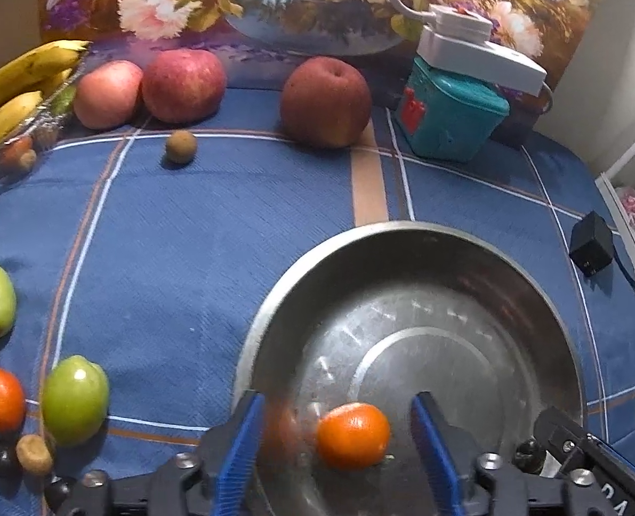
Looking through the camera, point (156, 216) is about 20.7 centimeters away.
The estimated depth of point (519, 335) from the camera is 20.1 centimeters.
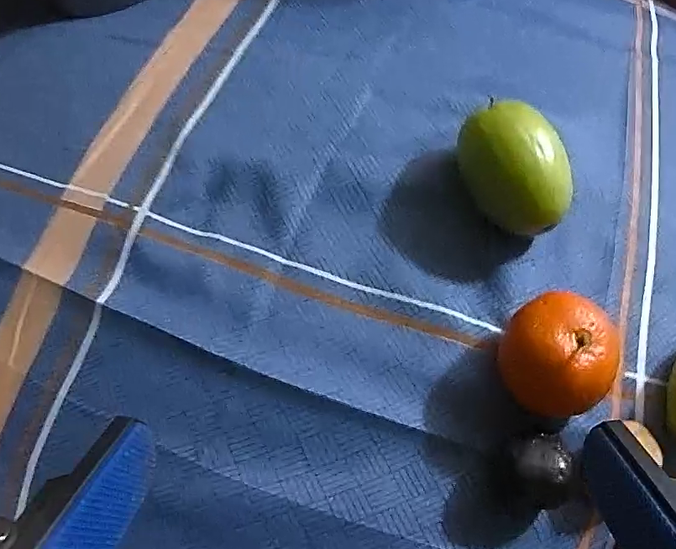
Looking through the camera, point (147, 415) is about 16.3 centimeters away.
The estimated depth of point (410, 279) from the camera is 17.8 centimeters.
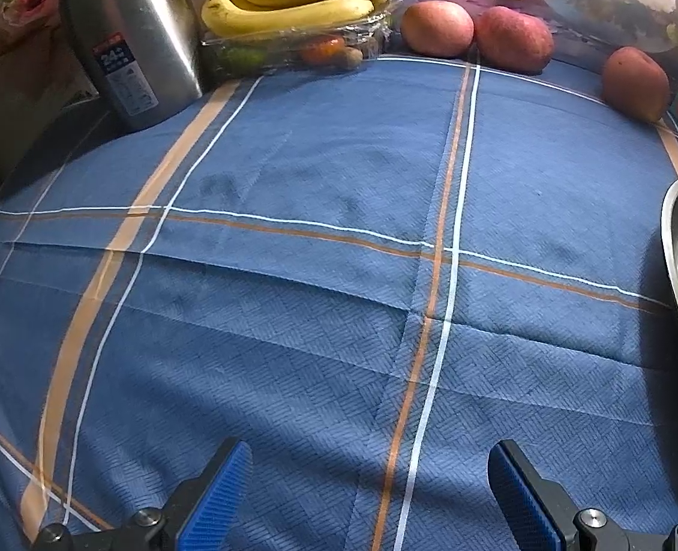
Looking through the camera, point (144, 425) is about 16.8 centimeters away.
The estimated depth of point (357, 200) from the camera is 22.3 centimeters.
